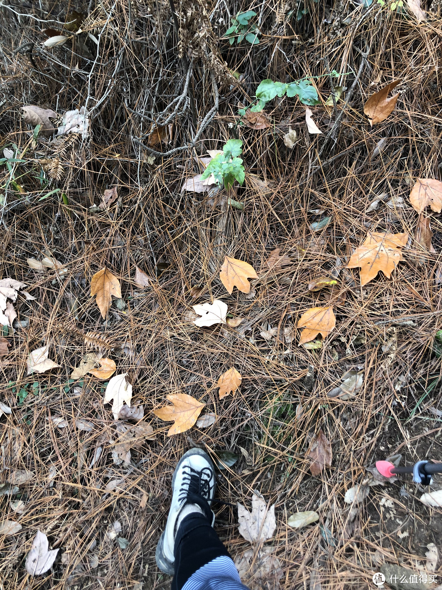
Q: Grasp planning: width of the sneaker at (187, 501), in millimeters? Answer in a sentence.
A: A gripper closing on the sneaker at (187, 501) needs an opening of about 98 mm.
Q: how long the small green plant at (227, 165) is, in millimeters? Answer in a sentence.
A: The longest side of the small green plant at (227, 165) is approximately 103 mm.
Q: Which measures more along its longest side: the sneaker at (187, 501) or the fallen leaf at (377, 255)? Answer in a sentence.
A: For the sneaker at (187, 501) versus the fallen leaf at (377, 255), the larger object is the sneaker.
